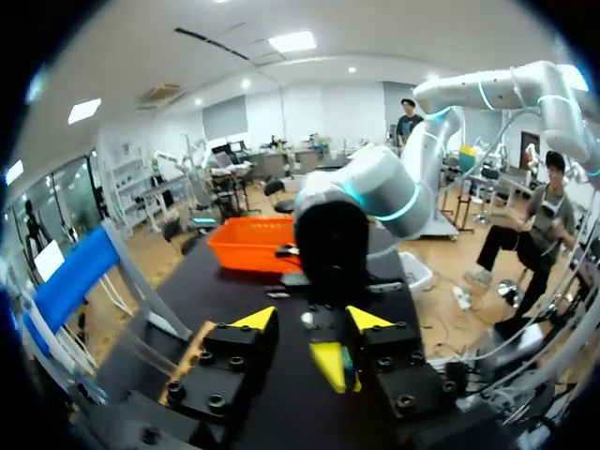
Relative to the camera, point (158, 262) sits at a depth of 1.98 m.
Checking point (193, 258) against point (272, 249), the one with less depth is point (272, 249).
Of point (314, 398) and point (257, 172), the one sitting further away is point (257, 172).
